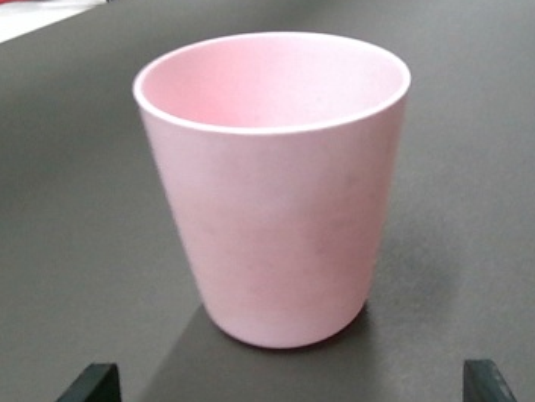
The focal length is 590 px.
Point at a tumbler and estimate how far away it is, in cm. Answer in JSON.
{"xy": [273, 199], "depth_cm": 14.6}
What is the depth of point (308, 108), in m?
0.205
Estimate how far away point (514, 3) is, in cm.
55.2
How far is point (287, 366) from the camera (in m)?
0.180
